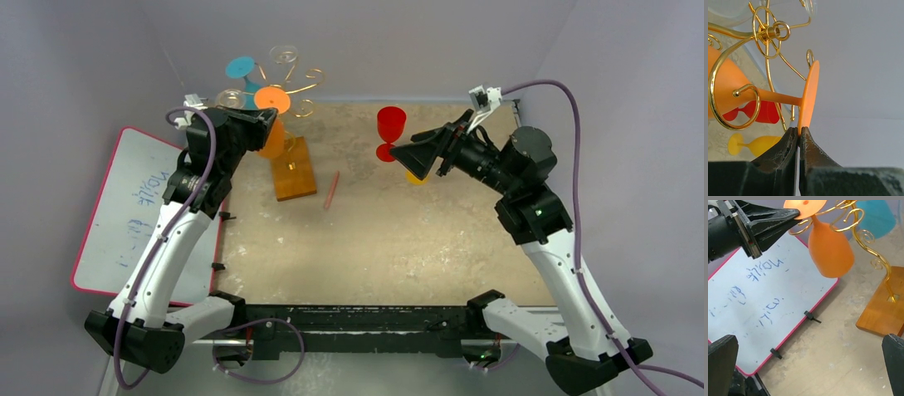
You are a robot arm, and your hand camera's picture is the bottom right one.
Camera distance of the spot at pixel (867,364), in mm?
580 millimeters.
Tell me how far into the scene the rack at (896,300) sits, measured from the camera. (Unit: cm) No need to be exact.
63 centimeters.
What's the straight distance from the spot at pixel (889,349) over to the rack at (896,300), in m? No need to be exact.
0.52 meters.
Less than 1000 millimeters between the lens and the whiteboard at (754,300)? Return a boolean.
True
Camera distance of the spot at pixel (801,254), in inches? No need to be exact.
31 inches.
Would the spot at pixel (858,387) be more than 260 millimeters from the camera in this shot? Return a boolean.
True
